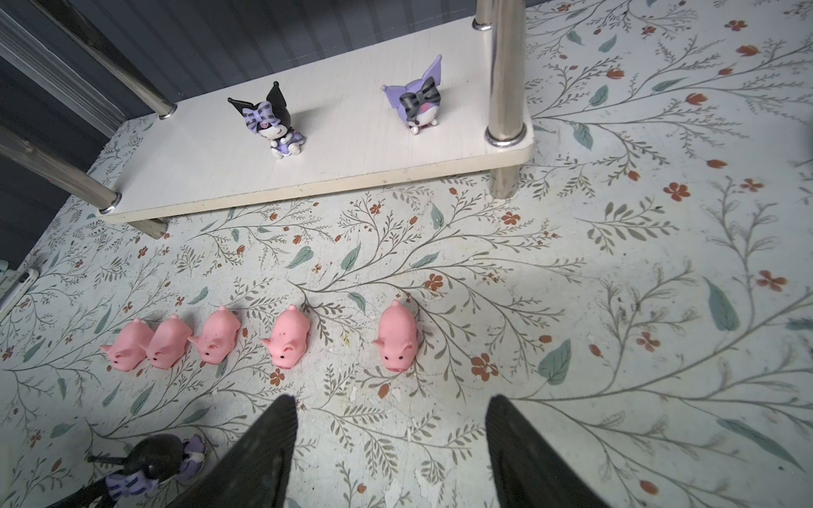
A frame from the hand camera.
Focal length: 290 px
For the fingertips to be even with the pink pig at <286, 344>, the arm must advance 0.120 m.
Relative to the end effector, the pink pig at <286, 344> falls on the left.
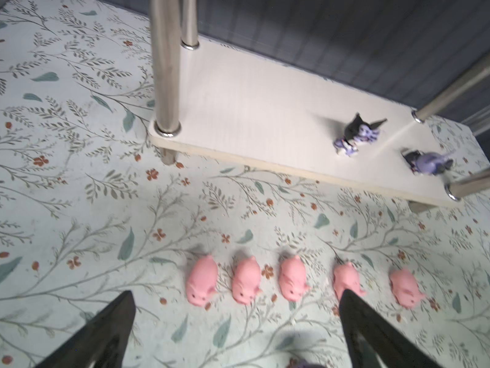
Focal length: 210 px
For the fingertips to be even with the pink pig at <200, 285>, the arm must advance 0.090 m.
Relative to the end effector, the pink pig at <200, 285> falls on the left.
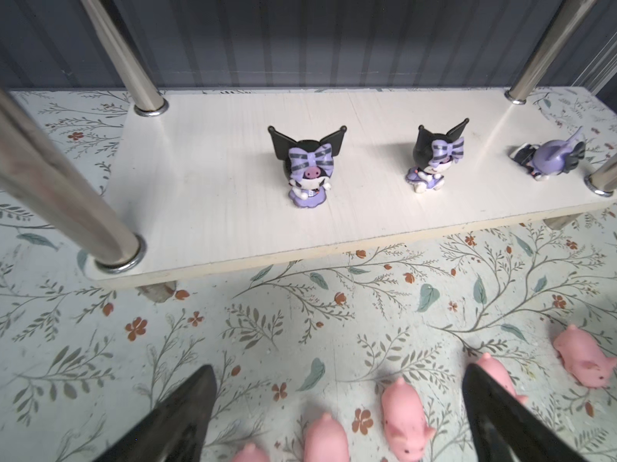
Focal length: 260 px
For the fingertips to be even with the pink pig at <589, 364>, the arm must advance 0.090 m.
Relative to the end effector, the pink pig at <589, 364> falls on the right.
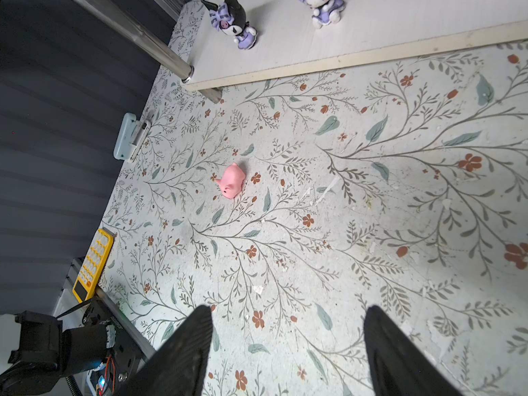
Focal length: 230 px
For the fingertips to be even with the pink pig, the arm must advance 0.230 m.
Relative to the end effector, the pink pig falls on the left.
